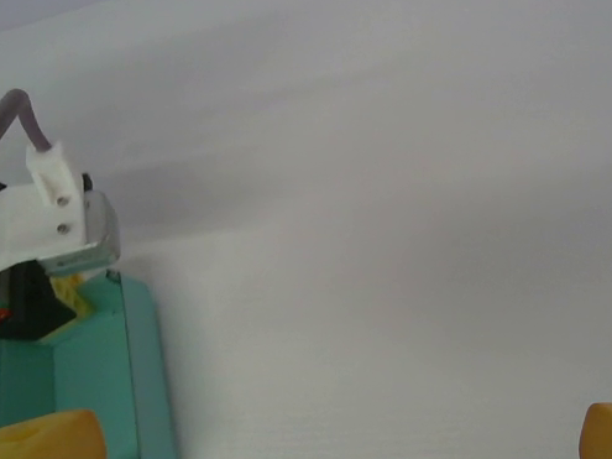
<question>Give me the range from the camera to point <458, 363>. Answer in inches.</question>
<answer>11.1 in</answer>
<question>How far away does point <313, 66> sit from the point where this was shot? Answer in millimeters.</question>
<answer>440 mm</answer>
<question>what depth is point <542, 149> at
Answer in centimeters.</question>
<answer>32.6 cm</answer>
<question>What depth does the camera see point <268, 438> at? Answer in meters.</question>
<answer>0.300 m</answer>
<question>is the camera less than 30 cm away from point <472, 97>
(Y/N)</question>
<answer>N</answer>
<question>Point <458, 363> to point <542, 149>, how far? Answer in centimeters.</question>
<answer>16.0 cm</answer>
